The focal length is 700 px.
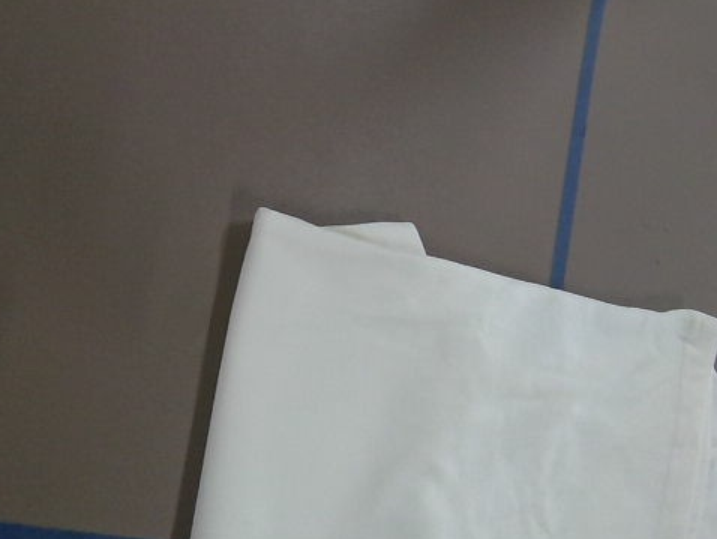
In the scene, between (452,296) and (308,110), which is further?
(452,296)

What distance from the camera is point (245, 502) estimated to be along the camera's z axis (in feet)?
0.856

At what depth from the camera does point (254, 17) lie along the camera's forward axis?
293mm

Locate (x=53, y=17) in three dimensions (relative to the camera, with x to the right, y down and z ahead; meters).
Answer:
(-0.111, -0.092, 0.252)

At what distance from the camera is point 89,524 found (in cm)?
23.4

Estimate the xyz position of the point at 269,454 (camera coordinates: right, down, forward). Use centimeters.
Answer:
(-3.5, 7.2, 26.9)

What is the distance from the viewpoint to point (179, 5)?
27.7 centimetres

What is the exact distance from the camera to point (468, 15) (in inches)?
13.86

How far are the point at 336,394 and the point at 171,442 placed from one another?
0.230ft

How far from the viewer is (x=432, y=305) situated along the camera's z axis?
31.7cm

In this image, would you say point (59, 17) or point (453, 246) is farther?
point (453, 246)

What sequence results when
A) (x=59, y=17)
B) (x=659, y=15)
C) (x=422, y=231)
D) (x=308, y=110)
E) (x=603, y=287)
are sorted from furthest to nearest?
(x=659, y=15) > (x=603, y=287) > (x=422, y=231) > (x=308, y=110) > (x=59, y=17)

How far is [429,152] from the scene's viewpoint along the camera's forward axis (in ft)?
1.080

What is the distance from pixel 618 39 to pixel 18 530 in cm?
38.6

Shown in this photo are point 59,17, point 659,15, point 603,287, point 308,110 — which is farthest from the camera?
point 659,15

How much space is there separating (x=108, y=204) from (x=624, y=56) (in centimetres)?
30.5

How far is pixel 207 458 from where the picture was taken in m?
0.257

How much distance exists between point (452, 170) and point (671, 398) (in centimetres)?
18.2

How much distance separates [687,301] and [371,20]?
243mm

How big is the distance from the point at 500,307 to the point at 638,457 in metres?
0.116

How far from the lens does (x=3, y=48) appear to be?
0.242 m

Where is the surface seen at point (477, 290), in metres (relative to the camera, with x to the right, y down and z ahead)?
(0.056, 0.010, 0.331)

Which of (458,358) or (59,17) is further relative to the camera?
(458,358)
